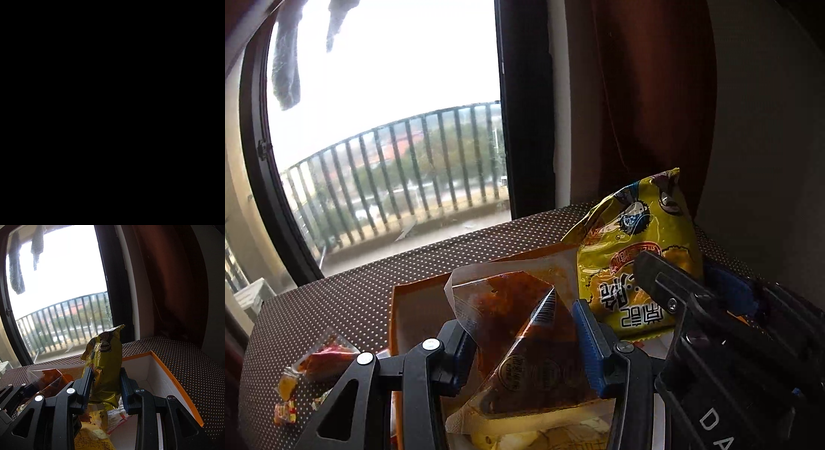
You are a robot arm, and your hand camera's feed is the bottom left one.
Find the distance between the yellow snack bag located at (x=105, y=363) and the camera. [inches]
4.8 inches.

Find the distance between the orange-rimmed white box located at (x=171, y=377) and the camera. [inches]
7.1 inches.

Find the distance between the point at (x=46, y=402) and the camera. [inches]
2.3 inches.

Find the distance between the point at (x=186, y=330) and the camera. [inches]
16.4 inches.

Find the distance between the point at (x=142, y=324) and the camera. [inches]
22.3 inches.

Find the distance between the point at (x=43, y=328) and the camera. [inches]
23.5 inches.

